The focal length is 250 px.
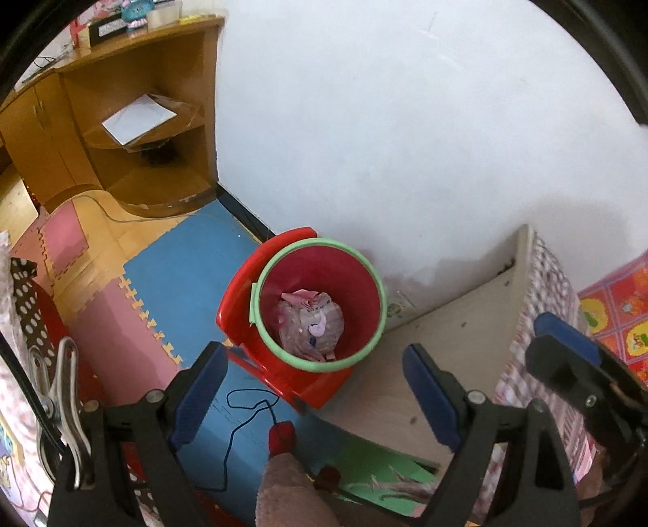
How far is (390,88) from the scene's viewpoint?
1.010ft

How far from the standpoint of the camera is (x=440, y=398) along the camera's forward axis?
7.5cm

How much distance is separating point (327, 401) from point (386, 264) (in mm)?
420

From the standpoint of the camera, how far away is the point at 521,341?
0.176 meters

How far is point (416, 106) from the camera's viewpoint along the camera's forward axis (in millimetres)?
303

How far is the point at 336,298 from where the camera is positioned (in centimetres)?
62.4

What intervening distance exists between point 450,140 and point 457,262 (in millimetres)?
252

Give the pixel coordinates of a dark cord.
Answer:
(251,418)

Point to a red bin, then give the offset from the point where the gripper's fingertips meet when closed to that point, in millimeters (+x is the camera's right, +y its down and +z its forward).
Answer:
(320, 280), offset (17, -27, 467)

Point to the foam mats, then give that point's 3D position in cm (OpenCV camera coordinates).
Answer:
(178, 264), at (-53.1, -5.2, 87.8)

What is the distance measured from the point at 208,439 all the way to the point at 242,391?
0.729 ft

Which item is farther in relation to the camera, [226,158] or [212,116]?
[226,158]

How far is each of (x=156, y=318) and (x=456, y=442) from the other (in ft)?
3.147

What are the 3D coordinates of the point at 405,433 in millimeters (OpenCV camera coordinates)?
(130, 221, 284)

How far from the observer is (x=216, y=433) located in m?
0.675

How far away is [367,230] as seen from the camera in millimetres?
579

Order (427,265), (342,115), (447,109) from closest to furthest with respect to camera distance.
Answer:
(447,109), (342,115), (427,265)

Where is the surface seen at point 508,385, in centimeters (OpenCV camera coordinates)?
(17.0, 9.5, 15.2)

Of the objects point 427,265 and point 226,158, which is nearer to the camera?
point 427,265

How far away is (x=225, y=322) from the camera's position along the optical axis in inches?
16.15
